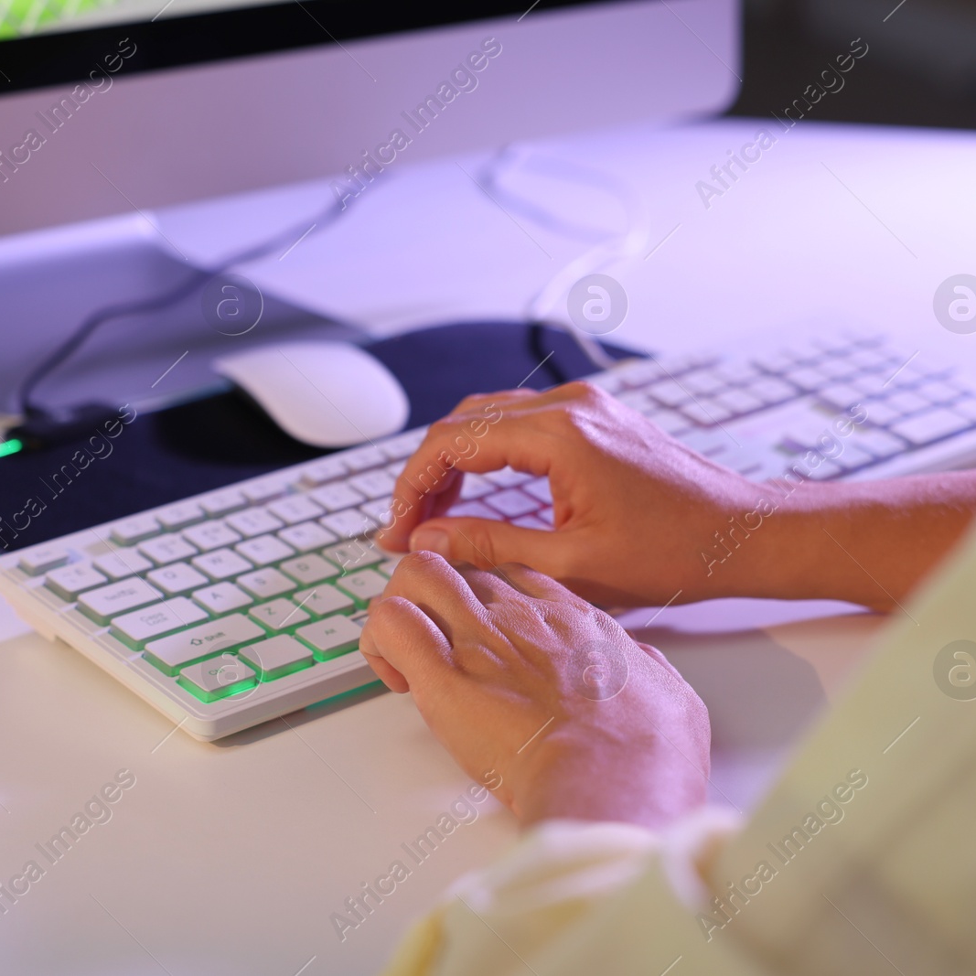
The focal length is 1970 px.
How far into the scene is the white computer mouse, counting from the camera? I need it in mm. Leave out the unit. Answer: 777
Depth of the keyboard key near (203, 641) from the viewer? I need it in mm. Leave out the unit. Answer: 625
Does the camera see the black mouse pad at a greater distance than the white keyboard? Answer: Yes
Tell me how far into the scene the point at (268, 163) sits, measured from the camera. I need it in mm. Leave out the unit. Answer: 858
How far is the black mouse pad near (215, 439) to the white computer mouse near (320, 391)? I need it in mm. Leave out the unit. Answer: 46
